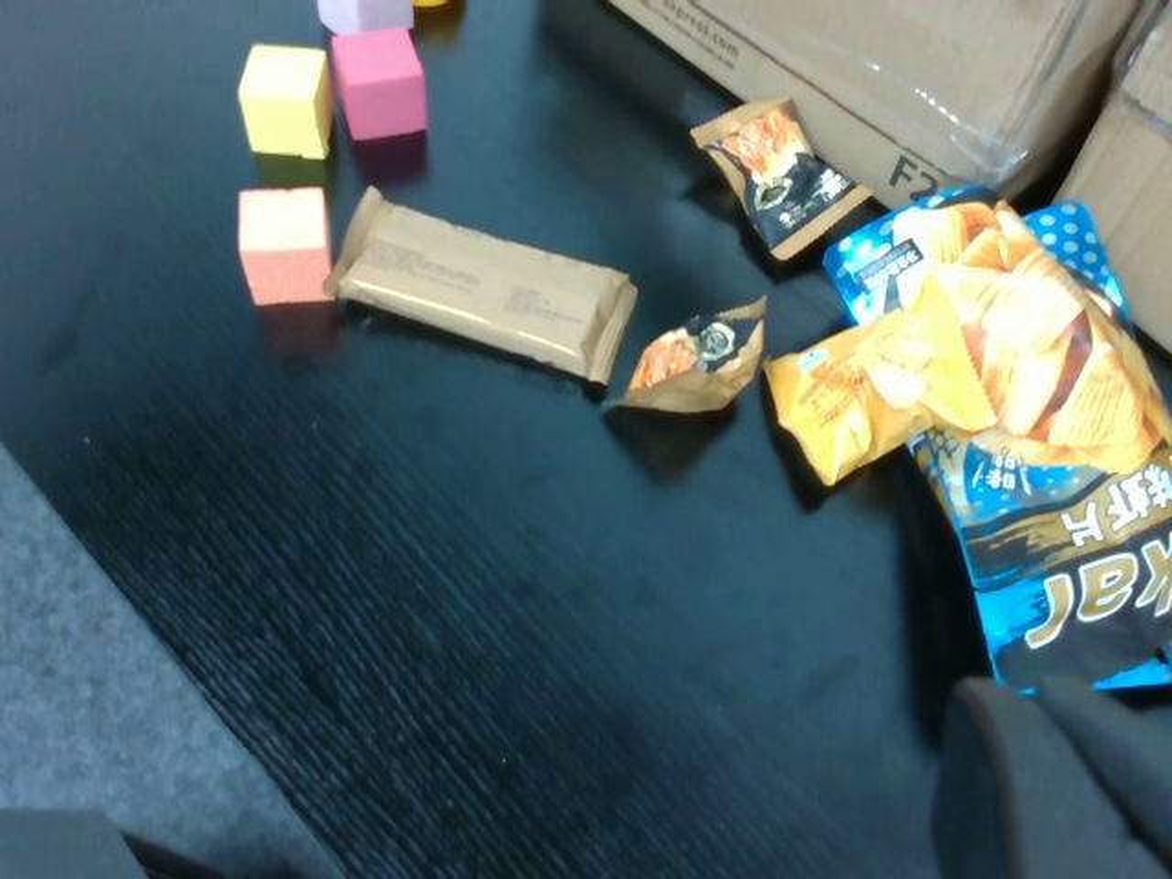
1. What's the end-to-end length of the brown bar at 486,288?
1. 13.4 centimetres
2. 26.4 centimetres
1
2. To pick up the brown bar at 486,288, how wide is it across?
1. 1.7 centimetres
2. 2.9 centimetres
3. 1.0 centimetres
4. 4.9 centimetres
4
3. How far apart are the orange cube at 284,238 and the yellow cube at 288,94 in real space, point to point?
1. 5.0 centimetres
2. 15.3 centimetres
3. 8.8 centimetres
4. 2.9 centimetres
3
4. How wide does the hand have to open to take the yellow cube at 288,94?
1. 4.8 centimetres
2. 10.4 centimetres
1
